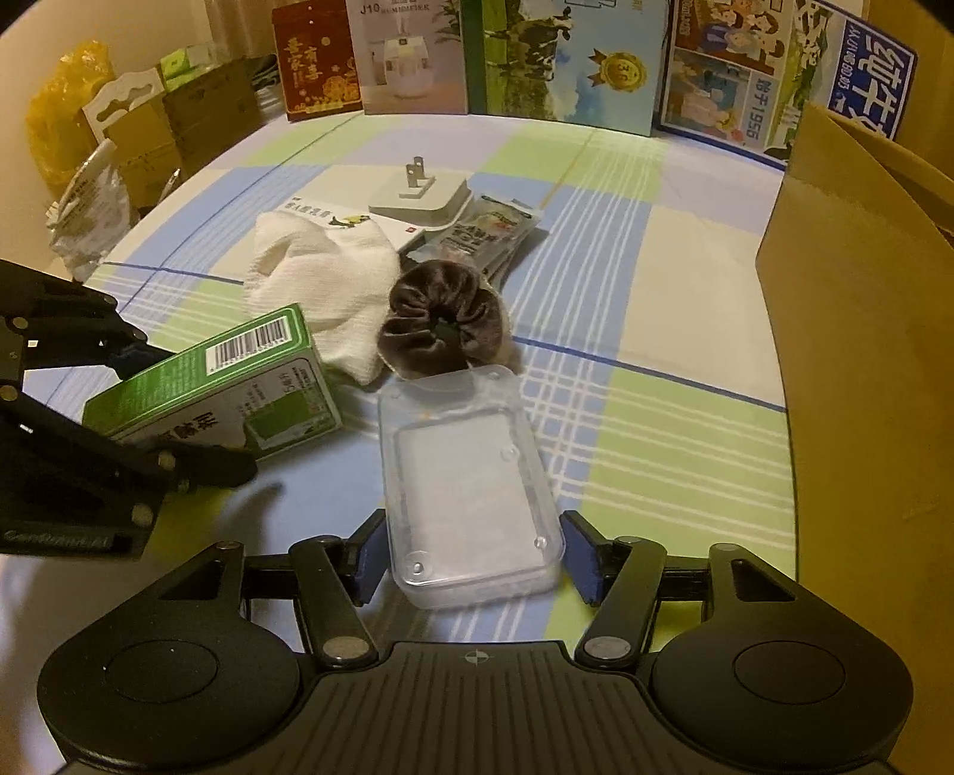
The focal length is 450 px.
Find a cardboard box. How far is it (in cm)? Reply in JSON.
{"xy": [836, 259], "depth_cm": 14.1}
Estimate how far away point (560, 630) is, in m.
0.143
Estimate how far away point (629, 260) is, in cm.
25.7
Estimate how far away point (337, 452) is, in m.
0.190
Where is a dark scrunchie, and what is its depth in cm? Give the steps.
Position in the image: (445, 321)
Edge pixels: (383, 326), (501, 304)
Apparent span = sqrt((501 - 383)**2 + (326 - 304)**2) = 120 px
Real span ~ 5.2 cm
Distance from the camera = focal length * real span / apparent span = 450 * 5.2 / 120 = 19.5 cm
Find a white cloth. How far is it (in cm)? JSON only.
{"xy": [339, 275], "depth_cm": 19.9}
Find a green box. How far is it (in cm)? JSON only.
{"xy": [250, 388], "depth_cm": 15.5}
